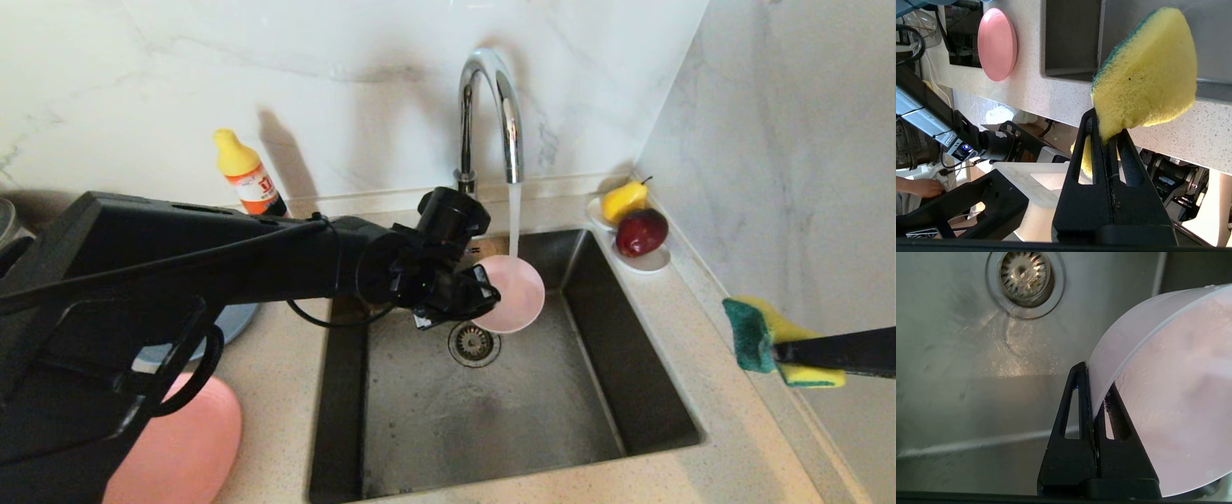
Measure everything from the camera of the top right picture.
- What is the distance between the camera and the salmon-pink plate located at <996, 43>? Give it in m. Round it.
= 0.67
- What is the distance between the camera and the spot at <1097, 49>? Give it in m. Round it.
= 0.70
- What is the distance between the camera and the spot at <1194, 133>? Give it in m. Round it.
= 0.34
- What is the distance between the camera and the spot at <1002, 96>? Give it in m. Round it.
= 0.74
